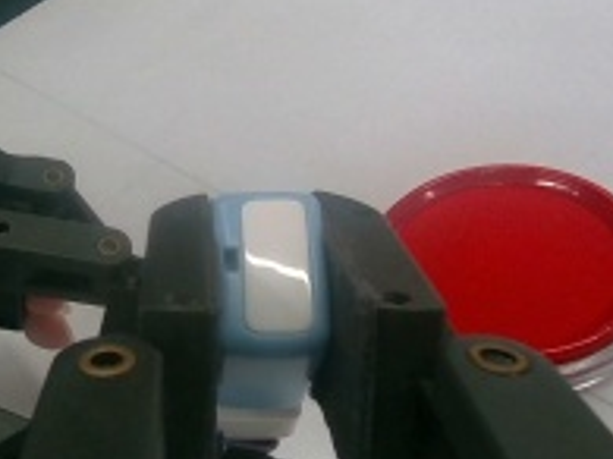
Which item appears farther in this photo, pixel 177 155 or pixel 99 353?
pixel 177 155

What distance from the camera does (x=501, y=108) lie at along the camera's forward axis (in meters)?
0.28

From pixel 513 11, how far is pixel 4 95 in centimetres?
27.5

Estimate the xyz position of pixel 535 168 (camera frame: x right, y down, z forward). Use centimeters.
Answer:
(7.0, -1.9, 22.5)

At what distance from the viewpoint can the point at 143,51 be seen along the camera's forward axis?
0.38 metres

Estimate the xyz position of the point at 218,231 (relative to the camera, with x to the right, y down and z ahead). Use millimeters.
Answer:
(-12, 0, 93)

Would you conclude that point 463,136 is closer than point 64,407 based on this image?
No

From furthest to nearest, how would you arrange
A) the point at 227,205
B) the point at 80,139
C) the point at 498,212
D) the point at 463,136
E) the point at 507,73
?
the point at 80,139, the point at 507,73, the point at 463,136, the point at 498,212, the point at 227,205

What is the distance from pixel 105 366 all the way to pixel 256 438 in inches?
1.69

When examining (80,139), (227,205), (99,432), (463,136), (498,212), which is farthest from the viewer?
(80,139)

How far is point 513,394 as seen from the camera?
7.0 centimetres

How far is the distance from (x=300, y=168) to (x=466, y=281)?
0.10 m

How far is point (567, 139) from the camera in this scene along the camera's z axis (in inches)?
10.09

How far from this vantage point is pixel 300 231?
3.73 inches

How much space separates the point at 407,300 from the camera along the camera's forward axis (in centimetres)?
7.9

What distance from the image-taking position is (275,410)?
97mm

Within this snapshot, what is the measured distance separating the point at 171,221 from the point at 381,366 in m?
0.04

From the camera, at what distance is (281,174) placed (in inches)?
10.88

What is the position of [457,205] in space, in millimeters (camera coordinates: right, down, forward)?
(46, -8, 225)

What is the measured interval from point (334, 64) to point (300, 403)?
0.25 metres

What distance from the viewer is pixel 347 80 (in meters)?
0.31

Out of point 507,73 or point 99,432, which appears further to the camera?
point 507,73
